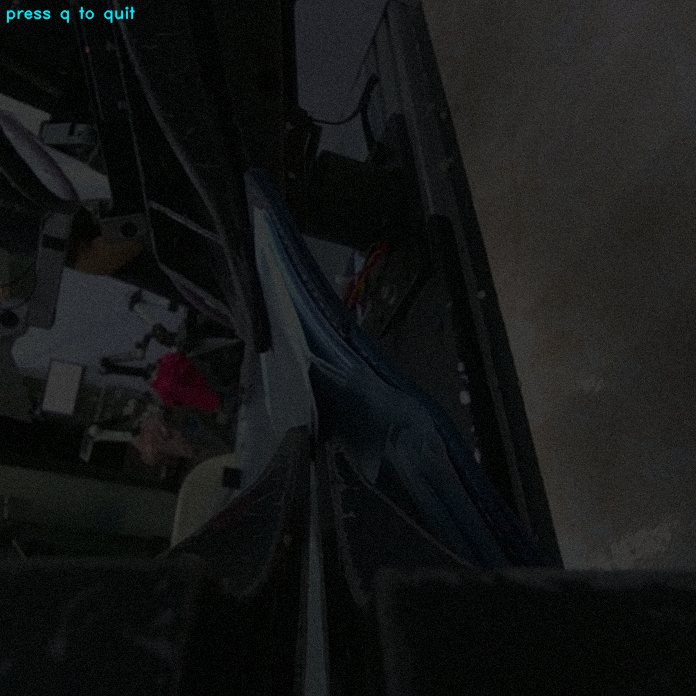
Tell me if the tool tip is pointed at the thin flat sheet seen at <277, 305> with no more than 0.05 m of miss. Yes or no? Yes
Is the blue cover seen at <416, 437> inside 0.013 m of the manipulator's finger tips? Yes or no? No
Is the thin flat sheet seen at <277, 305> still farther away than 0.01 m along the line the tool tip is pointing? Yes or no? Yes
